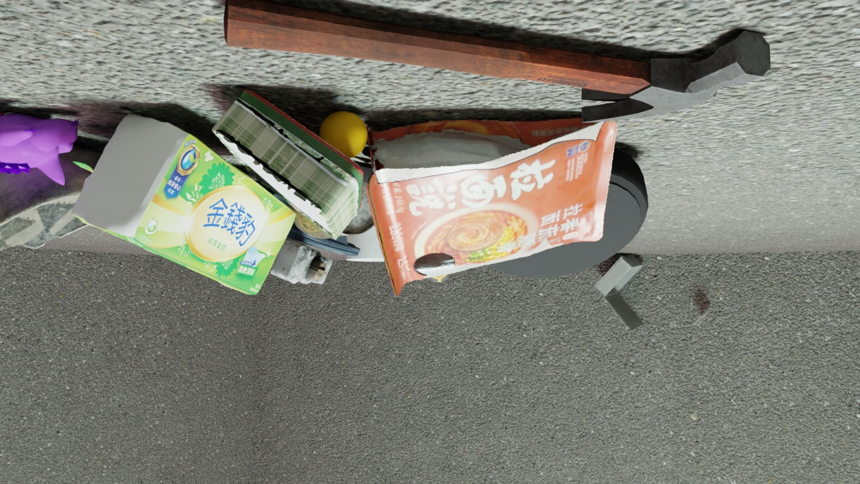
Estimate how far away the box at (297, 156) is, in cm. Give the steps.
Opposite edges: (223, 114), (354, 218)
Actual size ≈ 15.0 cm
Size in pixels = √((354 − 223)² + (218 − 114)²) = 167 px
Focal length ≈ 620 px
Depth = focal length × actual size / size in pixels = 620 × 15.0 / 167 = 55.7 cm
